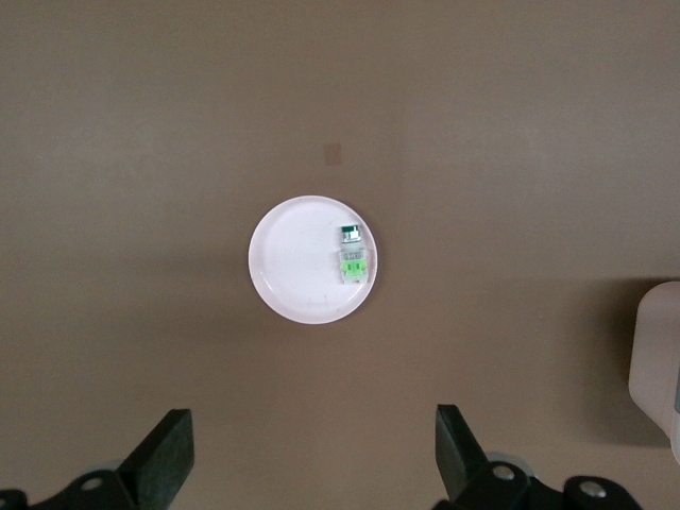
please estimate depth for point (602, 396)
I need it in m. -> 0.605 meters from the camera.
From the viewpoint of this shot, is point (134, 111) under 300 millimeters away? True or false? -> False
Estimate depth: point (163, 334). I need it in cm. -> Roughly 63.2 centimeters from the viewpoint.
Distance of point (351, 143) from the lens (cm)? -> 57.3 centimeters or so.
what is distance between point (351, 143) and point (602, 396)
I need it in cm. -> Straight line: 52.3 centimeters.
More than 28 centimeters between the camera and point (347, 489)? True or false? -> True
